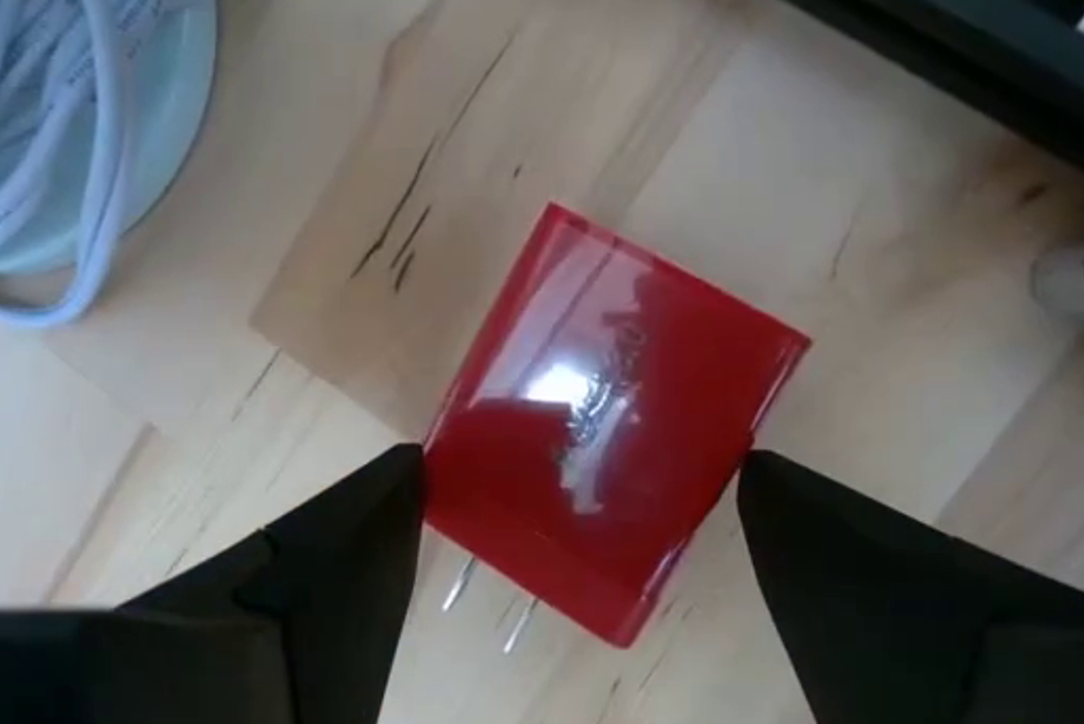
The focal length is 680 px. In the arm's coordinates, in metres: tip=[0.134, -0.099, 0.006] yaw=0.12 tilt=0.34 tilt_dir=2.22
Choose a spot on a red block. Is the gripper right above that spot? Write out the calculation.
Red block: at (614, 431)
Going straight down, the gripper lands at: (585, 474)
Gap right in the image: about 0.004 m
Gap up in the image: about 0.008 m
Image right, in the arm's axes = (cos(yaw), sin(yaw)) = (cos(0.12), sin(0.12)) = (0.993, 0.120)
Image up, in the arm's axes = (-sin(yaw), cos(yaw)) = (-0.120, 0.993)
Move = gap right * image right + gap up * image up = 0.004 * (0.993, 0.120) + 0.008 * (-0.120, 0.993) = (0.003, 0.008) m
Target = tip + move = (0.134, -0.099) + (0.003, 0.008) = (0.137, -0.091) m
Length of the move = sqrt(0.003^2 + 0.008^2) = 0.009 m
Lined up (within 0.02 m)? 0.009 < 0.02, so yes
